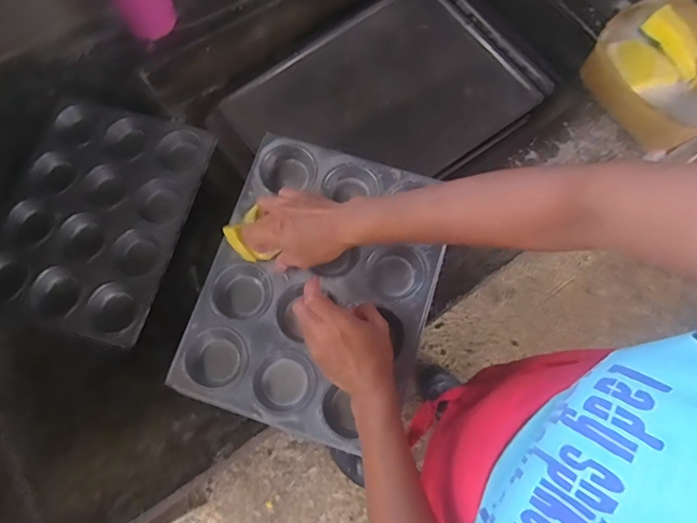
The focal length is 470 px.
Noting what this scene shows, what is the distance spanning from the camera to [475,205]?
0.397 meters

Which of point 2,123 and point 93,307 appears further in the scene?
point 2,123

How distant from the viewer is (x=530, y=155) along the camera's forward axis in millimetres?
697

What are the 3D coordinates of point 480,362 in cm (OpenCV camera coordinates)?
(36.6, 28.3, 133.6)

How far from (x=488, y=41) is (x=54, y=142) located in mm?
729

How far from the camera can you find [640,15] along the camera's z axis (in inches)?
28.04

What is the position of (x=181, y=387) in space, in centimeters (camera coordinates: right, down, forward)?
(-17.9, 13.5, 49.3)

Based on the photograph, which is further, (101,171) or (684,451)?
(101,171)

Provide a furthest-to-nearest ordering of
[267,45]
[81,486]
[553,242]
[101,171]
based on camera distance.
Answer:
[267,45] > [101,171] > [81,486] > [553,242]

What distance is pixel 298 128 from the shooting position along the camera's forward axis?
802 millimetres

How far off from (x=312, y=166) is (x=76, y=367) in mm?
387

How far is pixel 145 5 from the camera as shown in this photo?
2.310 feet

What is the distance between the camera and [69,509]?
514mm

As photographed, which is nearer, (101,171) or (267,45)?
(101,171)

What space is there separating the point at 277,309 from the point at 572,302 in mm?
1130

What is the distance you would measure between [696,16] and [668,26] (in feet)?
0.174

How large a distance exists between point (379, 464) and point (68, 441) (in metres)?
0.384

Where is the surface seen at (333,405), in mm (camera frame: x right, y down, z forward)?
(-17, 154, 498)

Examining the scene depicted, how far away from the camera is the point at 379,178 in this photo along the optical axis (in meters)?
0.567

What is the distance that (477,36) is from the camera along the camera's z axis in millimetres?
875

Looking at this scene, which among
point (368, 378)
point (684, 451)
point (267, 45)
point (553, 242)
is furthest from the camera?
point (267, 45)

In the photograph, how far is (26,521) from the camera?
0.496 meters

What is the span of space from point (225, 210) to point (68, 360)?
287 millimetres
